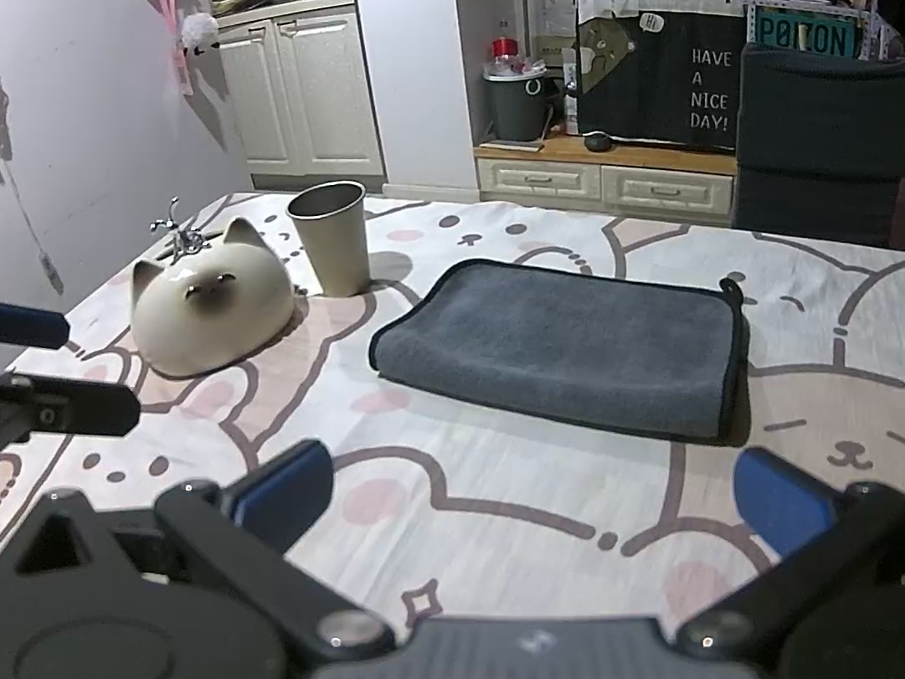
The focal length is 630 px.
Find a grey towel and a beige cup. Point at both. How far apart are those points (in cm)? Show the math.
Grey towel: pixel (532, 340), depth ≈ 54.1 cm
Beige cup: pixel (327, 219), depth ≈ 57.5 cm
Offset in the image plane ≈ 22.8 cm
Depth offset = 57.5 - 54.1 = 3.4 cm
Distance = sqrt(offset in the image plane^2 + depth offset^2) = sqrt(22.8^2 + 3.4^2) = 23.1 cm
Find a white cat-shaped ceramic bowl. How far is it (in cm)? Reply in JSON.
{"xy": [221, 302], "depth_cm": 53.0}
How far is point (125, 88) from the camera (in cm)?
96.8
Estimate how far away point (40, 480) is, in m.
0.422
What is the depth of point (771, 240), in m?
0.671
